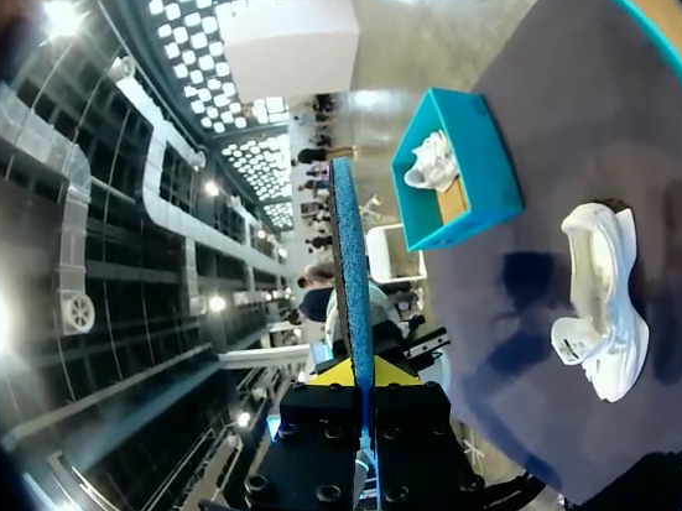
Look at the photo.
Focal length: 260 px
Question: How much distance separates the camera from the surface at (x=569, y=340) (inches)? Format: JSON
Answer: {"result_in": 8.0}

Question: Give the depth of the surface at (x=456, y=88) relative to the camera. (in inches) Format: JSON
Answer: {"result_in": 64.5}

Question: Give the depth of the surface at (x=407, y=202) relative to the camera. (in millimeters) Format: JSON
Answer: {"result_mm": 783}

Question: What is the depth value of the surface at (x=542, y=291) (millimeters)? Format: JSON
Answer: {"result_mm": 387}

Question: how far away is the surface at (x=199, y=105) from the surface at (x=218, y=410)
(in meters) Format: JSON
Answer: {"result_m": 7.984}

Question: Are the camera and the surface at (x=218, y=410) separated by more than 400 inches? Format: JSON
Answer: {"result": false}

